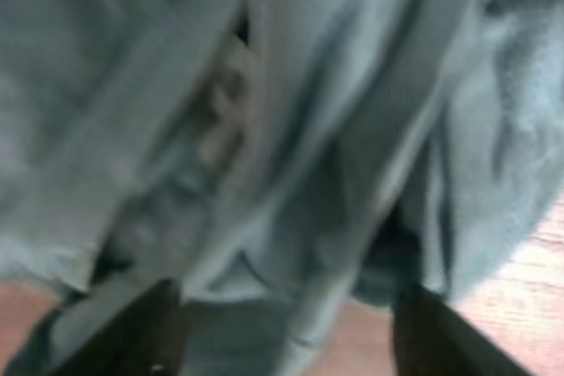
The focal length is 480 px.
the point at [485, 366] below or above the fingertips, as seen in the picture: below
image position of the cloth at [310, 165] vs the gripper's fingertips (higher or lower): higher
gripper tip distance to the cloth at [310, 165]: 1.1in
